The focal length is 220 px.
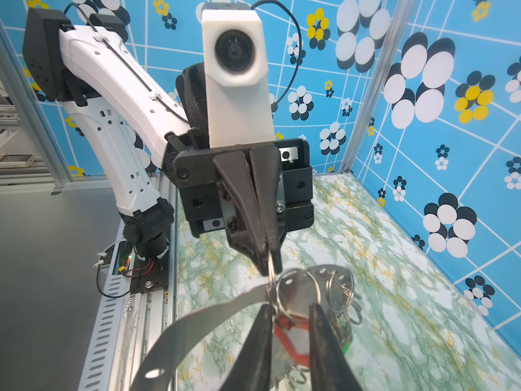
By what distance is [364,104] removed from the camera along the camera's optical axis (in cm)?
82.6

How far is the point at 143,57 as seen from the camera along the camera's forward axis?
1.970 ft

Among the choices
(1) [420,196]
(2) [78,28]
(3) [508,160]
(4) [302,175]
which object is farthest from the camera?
(1) [420,196]

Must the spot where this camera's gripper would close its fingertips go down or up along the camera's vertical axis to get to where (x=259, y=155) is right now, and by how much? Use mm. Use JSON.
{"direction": "up", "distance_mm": 73}

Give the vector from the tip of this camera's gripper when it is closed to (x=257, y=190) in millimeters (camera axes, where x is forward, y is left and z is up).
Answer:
(32, 13, 51)

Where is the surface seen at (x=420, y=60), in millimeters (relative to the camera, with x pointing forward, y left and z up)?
(625, -512, 404)

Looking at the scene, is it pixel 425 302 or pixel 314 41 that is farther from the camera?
pixel 314 41

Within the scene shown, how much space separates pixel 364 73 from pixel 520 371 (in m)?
0.88

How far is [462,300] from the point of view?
0.53 m

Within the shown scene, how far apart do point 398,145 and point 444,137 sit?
154 millimetres

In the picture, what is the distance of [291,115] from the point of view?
31.11 inches

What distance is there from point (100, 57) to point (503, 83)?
0.79 metres

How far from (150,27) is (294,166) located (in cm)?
60.9

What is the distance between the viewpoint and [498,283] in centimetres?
48.4

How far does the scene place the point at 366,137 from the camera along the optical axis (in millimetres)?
875

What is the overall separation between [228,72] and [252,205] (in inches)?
2.88

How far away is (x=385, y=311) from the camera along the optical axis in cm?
49.6

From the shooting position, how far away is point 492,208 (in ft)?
1.59

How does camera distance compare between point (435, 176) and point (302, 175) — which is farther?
point (435, 176)

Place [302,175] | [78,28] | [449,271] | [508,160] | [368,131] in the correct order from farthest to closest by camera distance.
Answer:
[368,131], [449,271], [508,160], [78,28], [302,175]

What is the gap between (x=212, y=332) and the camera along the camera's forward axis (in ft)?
1.49

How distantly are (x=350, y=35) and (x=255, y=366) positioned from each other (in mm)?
867

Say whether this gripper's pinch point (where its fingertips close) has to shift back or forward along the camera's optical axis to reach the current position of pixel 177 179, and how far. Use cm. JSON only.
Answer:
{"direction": "forward", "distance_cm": 6.3}

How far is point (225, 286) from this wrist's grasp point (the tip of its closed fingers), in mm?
460

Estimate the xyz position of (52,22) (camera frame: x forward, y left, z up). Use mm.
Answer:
(291, 240, 191)

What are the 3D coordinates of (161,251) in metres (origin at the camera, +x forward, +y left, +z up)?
(0.550, 0.223, -0.119)

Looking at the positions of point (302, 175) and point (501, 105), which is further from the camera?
point (501, 105)
